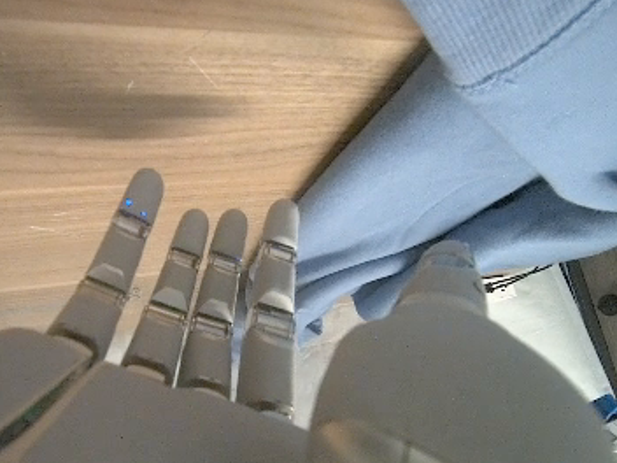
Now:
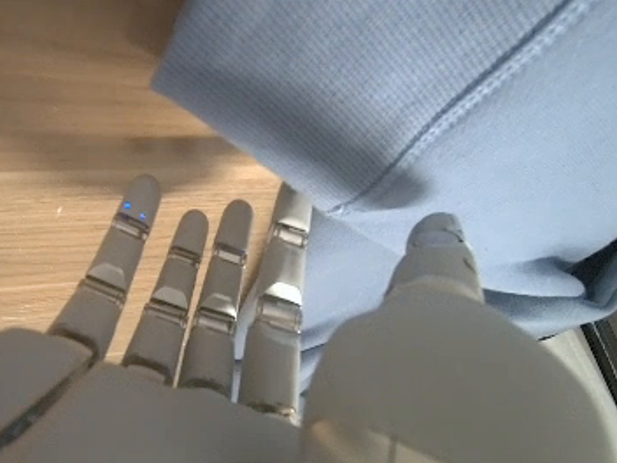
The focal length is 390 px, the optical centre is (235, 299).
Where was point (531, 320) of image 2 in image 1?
[578, 238]
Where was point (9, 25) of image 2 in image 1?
out of view
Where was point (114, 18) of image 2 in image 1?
out of view
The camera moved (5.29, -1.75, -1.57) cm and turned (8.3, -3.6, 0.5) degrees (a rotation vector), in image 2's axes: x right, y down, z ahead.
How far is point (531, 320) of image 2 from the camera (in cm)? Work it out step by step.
Same point in image 1: (578, 238)
Lens distortion: small
Without the rotation = (578, 238) rotated by (-8.3, 3.6, -0.5) degrees = (619, 290)
Parallax in x = 619 - 531 = 88 px
Pixels from centre = 619 - 235 = 384 px
Depth = (focal length * move right - pixels from centre * move ahead) / parallax = (390 * 5.29 - 384 * (-1.57)) / 88 = (2063.1 - (-602.88)) / 88 = 2665.98 / 88 = 30.3 cm
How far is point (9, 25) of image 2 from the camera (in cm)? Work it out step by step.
Same point in image 1: out of view, so can't triangulate
Depth by eye: about 11.7 cm
